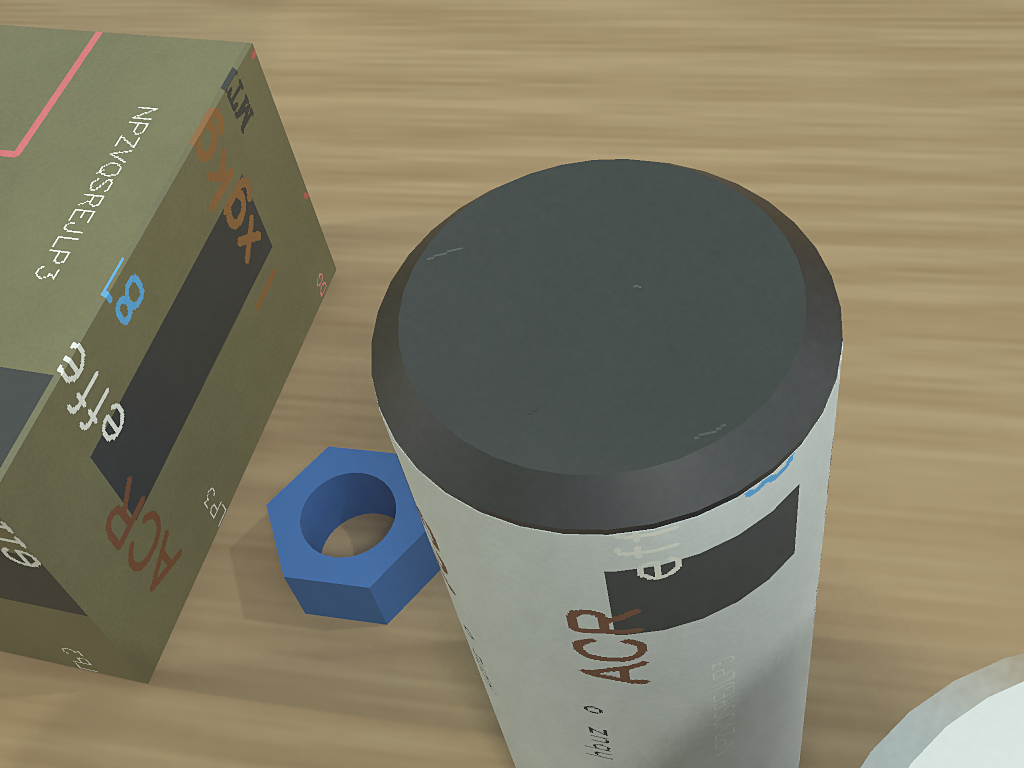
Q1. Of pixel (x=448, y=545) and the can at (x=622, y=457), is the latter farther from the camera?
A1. No.

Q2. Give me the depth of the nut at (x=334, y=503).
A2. Roughly 284 mm.

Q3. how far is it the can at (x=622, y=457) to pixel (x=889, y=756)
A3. I get 38 mm.

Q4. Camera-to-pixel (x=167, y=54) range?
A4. The camera is 278 mm from pixel (x=167, y=54).

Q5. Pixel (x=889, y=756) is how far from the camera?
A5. Pixel (x=889, y=756) sits about 123 mm away.

